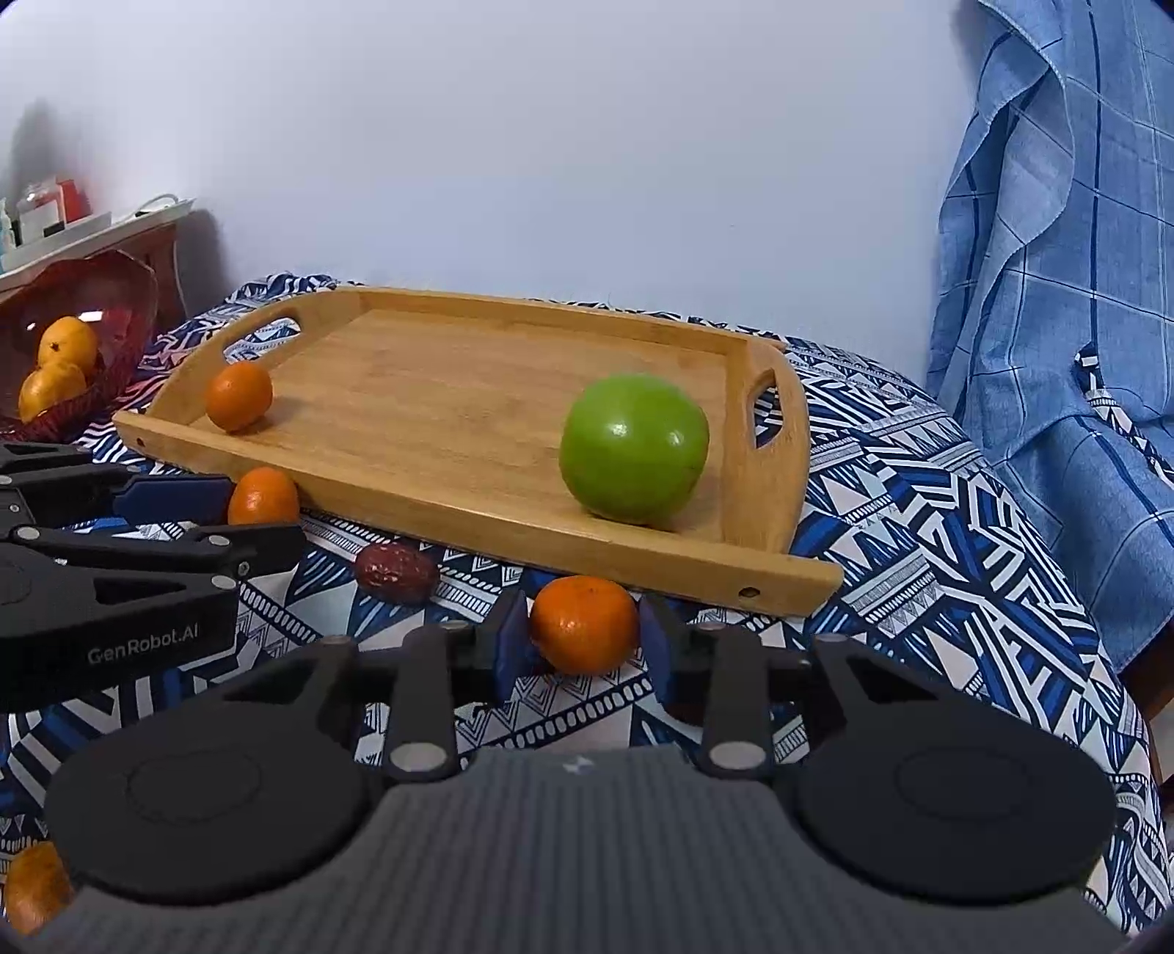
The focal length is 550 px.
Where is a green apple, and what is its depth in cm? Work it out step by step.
Position in the image: (632, 448)
Opposite edges: (562, 431), (704, 466)
Span in pixels = √((704 − 562)² + (466 − 431)²) = 146 px
Physical span ≈ 5.4 cm
Distance from the camera = focal length × physical span ÷ span in pixels = 550 × 5.4 ÷ 146 = 20.3 cm
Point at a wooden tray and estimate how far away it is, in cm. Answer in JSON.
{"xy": [454, 412], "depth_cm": 29.1}
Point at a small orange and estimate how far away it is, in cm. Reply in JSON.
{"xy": [238, 395], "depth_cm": 24.3}
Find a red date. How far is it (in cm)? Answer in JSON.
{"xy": [395, 574], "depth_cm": 18.1}
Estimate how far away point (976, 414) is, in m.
0.441
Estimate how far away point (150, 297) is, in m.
0.335
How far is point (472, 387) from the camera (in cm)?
31.7
